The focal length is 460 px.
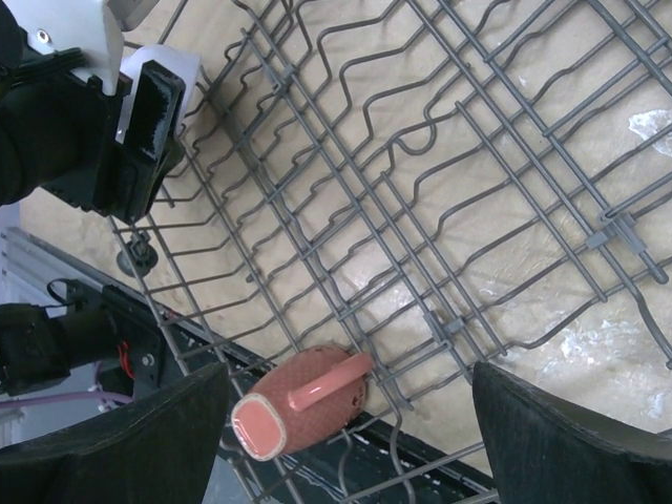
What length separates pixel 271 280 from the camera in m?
0.410

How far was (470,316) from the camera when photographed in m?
0.304

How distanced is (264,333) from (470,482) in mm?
215

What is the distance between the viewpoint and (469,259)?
299mm

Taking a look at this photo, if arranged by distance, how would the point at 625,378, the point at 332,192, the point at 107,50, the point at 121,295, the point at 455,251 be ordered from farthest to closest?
the point at 121,295 > the point at 332,192 > the point at 455,251 > the point at 625,378 > the point at 107,50

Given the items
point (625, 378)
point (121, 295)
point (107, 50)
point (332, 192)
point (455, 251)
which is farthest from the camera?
point (121, 295)

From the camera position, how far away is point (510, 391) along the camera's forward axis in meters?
0.108

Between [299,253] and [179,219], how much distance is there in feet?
0.540

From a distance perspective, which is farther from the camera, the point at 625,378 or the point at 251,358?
the point at 251,358

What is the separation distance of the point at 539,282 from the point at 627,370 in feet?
0.228

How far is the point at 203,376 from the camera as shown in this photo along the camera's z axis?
12.4 centimetres

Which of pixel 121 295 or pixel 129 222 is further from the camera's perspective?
pixel 121 295

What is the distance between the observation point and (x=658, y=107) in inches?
9.09

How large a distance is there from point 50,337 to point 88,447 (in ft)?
1.577

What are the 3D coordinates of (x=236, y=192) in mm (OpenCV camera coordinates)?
(-90, -54, 420)

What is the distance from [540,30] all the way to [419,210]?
0.130 meters

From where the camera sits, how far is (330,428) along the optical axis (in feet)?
1.067

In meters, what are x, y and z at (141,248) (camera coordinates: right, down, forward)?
(-0.163, -0.003, 0.387)

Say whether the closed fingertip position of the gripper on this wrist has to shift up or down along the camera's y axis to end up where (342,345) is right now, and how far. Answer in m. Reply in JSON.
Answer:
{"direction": "down", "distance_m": 0.039}

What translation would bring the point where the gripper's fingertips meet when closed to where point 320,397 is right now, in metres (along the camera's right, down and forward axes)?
(-0.014, 0.059, 0.156)

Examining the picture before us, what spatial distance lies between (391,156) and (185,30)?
26.2 centimetres

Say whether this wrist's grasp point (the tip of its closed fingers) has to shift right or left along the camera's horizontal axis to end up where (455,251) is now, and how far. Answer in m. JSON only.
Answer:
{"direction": "right", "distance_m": 0.078}

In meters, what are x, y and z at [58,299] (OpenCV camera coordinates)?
(-0.351, 0.061, 0.586)

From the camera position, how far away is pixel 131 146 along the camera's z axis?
10.24 inches

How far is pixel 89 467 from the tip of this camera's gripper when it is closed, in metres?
0.087

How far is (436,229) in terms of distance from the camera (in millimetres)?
313
